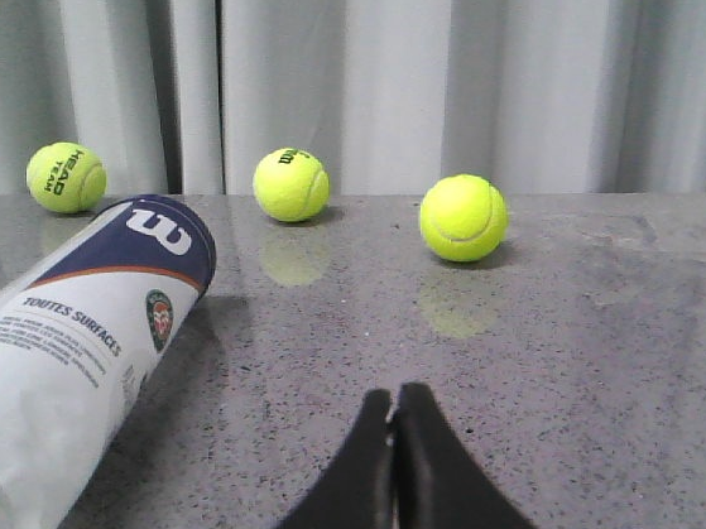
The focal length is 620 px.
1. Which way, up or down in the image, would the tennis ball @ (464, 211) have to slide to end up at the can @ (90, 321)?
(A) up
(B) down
(B)
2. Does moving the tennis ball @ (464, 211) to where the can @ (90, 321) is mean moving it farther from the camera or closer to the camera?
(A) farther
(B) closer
(B)
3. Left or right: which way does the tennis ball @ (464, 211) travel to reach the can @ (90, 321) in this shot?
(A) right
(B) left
(B)
